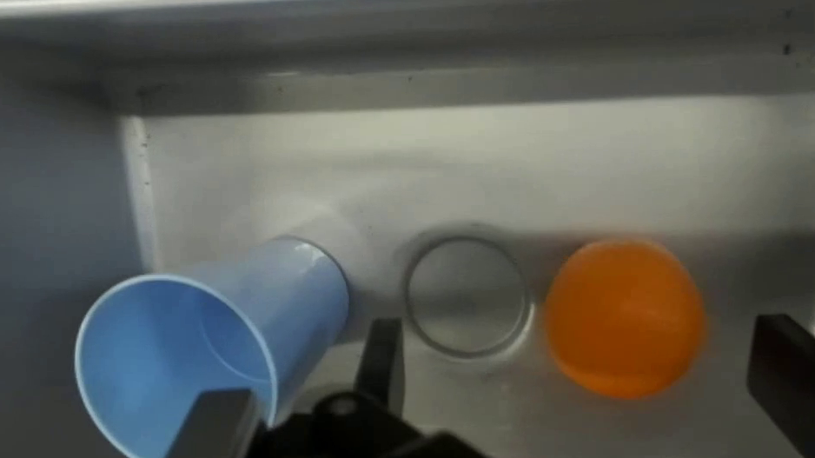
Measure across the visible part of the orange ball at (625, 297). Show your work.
True span ≈ 3.9 cm
Edges: (625, 240), (625, 399)
Span in pixels = 399 − 240 = 159 px
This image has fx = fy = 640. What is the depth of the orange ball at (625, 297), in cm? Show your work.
Distance from the camera = focal length × true span / span in pixels = 640 × 3.9 / 159 = 15.7 cm
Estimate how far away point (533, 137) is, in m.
0.180
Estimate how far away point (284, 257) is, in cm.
18.1
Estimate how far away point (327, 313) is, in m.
0.183
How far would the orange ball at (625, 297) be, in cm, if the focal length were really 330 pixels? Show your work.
Distance from the camera = focal length × true span / span in pixels = 330 × 3.9 / 159 = 8.1 cm
